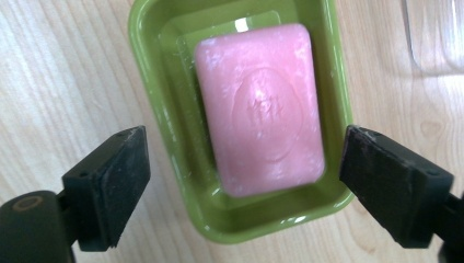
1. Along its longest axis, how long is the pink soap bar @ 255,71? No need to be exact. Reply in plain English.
The length of the pink soap bar @ 255,71 is about 0.07 meters.
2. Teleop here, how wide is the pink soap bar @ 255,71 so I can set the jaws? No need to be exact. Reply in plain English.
The real width of the pink soap bar @ 255,71 is roughly 0.05 meters.
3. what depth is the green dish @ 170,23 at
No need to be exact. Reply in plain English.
The green dish @ 170,23 lies at roughly 0.12 meters from the camera.
